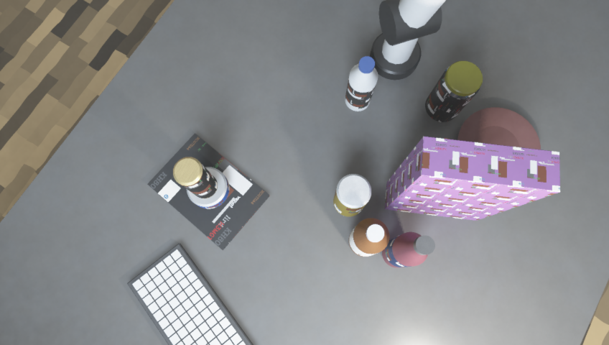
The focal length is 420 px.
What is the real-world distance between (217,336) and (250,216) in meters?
0.245

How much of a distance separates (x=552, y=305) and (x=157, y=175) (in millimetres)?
867

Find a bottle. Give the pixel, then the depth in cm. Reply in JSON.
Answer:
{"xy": [408, 250], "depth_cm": 70.8}

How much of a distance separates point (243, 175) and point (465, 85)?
486mm

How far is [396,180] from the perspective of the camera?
803mm

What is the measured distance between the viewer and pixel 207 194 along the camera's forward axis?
84.1 cm

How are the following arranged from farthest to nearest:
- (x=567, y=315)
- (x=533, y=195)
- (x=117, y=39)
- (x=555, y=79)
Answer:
(x=117, y=39), (x=555, y=79), (x=567, y=315), (x=533, y=195)

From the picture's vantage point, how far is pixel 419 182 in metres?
0.645

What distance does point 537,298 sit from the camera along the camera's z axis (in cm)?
85.5

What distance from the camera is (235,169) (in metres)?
0.920

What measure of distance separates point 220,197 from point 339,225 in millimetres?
256

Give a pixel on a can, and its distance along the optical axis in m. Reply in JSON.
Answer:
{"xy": [194, 177], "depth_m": 0.742}

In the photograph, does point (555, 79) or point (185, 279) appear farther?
point (555, 79)

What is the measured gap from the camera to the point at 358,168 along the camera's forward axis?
92.6 cm

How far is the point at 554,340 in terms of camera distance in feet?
2.741

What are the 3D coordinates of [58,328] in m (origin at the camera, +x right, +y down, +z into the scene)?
(-0.499, 0.316, 0.855)

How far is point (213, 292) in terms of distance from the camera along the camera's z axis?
2.800 feet

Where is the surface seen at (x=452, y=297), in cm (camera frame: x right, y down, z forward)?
(30.2, 25.4, 85.8)

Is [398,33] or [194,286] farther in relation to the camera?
[194,286]
